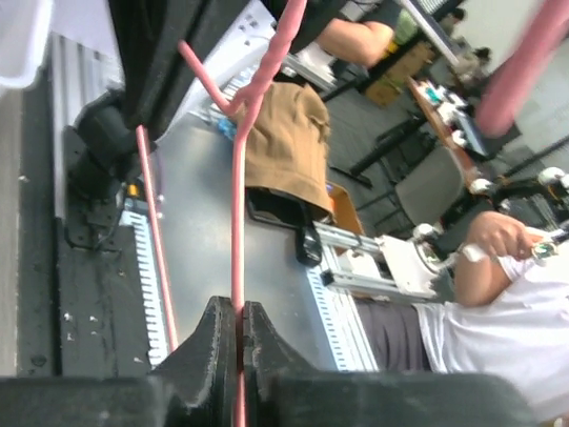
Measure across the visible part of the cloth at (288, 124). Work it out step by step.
True span ≈ 22.9 cm
Endpoints: (288, 83), (288, 194)
Span in pixels = 194 - 83 = 111 px
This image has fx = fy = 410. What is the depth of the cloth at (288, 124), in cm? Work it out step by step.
Distance = focal length × true span / span in pixels = 410 × 22.9 / 111 = 84.6 cm
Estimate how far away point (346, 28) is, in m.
1.323
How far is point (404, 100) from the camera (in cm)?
477.3
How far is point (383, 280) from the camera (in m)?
0.939
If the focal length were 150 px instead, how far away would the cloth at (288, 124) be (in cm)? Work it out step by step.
Distance = focal length × true span / span in pixels = 150 × 22.9 / 111 = 30.9 cm
